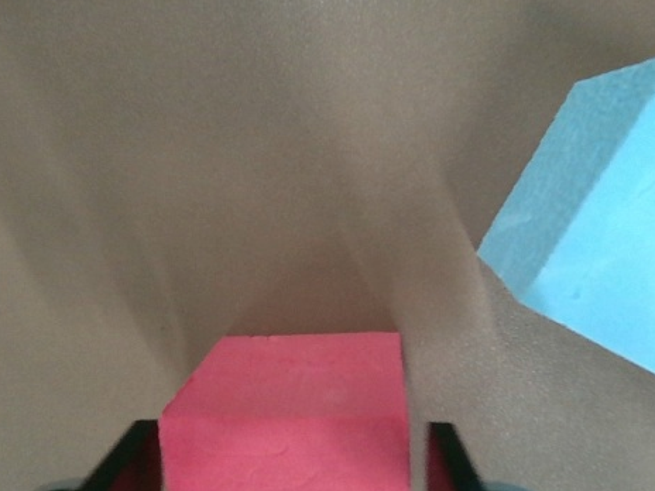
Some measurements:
Operator: With y measured upward from the image's bottom edge, which of the pink block at x=284, y=435 or the light blue block at x=631, y=233 comes first when sorting by y descending?
Robot: the light blue block
Operator: With y measured upward from the image's bottom edge, is the y of the light blue block at x=631, y=233 less than the y of the pink block at x=284, y=435?
Robot: no
Operator: If objects are stored in an array ordered by image column, with index 0 at the left, which gets the last index: the light blue block at x=631, y=233 or the pink block at x=284, y=435?
Robot: the light blue block
Operator: If grasping right here misses the light blue block at x=631, y=233, was the gripper too far to the right or left in the camera view?
Robot: left
